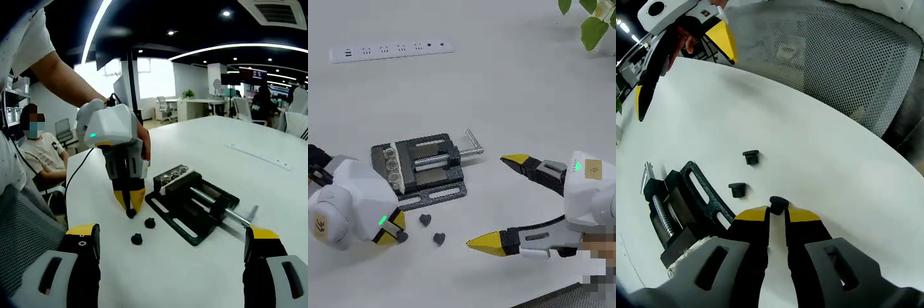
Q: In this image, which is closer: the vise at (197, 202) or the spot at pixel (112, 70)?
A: Looks like the vise at (197, 202).
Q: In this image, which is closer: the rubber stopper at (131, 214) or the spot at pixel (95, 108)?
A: Looks like the spot at pixel (95, 108).
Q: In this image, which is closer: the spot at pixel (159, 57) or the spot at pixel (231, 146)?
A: Looks like the spot at pixel (231, 146).
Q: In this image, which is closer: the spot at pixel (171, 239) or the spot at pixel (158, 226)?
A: Looks like the spot at pixel (171, 239).
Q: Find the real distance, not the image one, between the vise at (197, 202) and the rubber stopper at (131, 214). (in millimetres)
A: My estimate is 127 mm.
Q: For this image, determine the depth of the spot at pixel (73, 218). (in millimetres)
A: Approximately 245 mm.
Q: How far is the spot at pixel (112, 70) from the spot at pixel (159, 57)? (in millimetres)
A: Close to 1904 mm.
